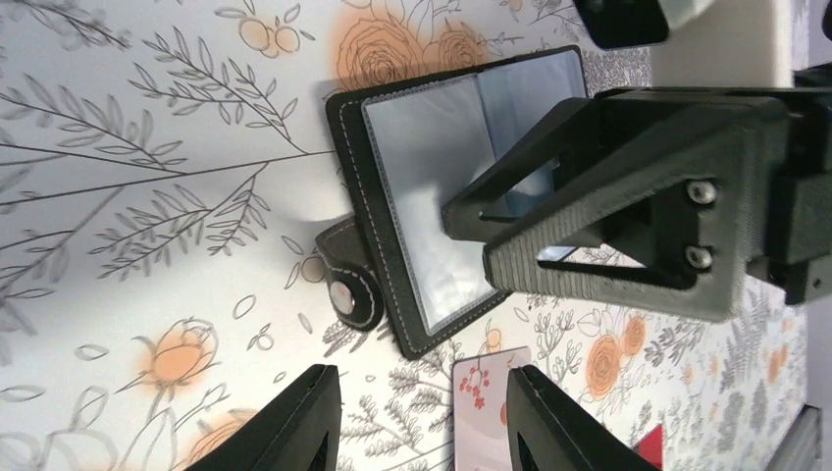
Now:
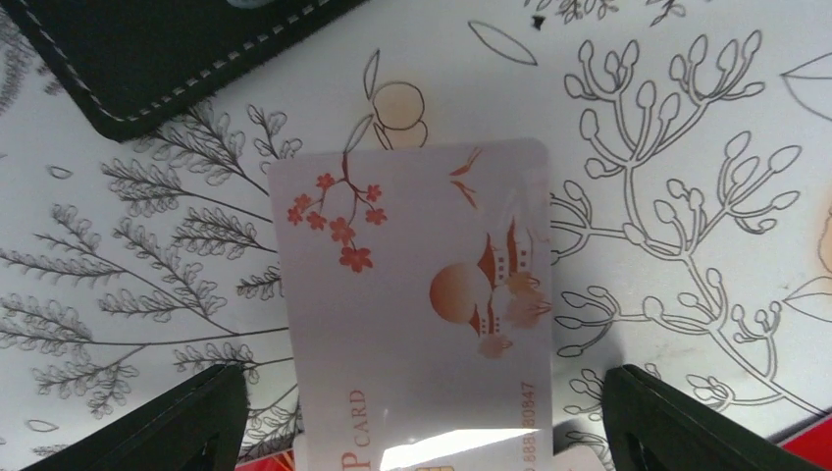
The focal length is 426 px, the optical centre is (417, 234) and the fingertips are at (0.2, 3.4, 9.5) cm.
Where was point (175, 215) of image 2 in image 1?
[413, 393]
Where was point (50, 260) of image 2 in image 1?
[350, 429]
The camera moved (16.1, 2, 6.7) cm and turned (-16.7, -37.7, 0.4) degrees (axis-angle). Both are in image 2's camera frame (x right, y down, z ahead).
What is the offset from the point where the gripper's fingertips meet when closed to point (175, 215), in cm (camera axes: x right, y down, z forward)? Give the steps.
Same point in image 1: (413, 393)
Lens distortion: small
Without the rotation = (413, 393) rotated by (16.7, 37.7, -0.4) degrees = (731, 278)
Parallax in x = 731 − 175 = 556 px
Pixels from centre = 731 − 417 = 314 px
Depth = (focal length × move right − pixels from centre × move ahead) ÷ parallax = (426 × 16.1 − 314 × 6.7) ÷ 556 = (6858.6 − 2103.8) ÷ 556 = 4754.8 ÷ 556 = 8.6 cm
Right of the camera = (x − centre x) × depth ÷ focal length = (175 − 417) × 8.6 ÷ 426 = -4.9 cm
Down from the camera = (y − centre y) × depth ÷ focal length = (215 − 234) × 8.6 ÷ 426 = -0.4 cm
Offset = (right, down, depth) − fingertips = (-4.9, -0.4, 8.6) − (0.2, 3.4, 9.5) = (-5.1, -3.8, -0.9) cm
Is that point where the fingertips would close? no
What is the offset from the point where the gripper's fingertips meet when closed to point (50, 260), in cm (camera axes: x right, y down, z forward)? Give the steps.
Same point in image 1: (350, 429)
Lens distortion: small
Without the rotation = (350, 429) rotated by (16.7, 37.7, -0.4) degrees = (647, 303)
Parallax in x = 647 − 50 = 597 px
Pixels from centre = 647 − 417 = 230 px
Depth = (focal length × move right − pixels from centre × move ahead) ÷ parallax = (426 × 16.1 − 230 × 6.7) ÷ 597 = (6858.6 − 1541) ÷ 597 = 5317.6 ÷ 597 = 8.9 cm
Right of the camera = (x − centre x) × depth ÷ focal length = (50 − 417) × 8.9 ÷ 426 = -7.7 cm
Down from the camera = (y − centre y) × depth ÷ focal length = (260 − 234) × 8.9 ÷ 426 = 0.5 cm
Offset = (right, down, depth) − fingertips = (-7.7, 0.5, 8.9) − (0.2, 3.4, 9.5) = (-7.9, -2.9, -0.6) cm
Is that point where the fingertips would close? no
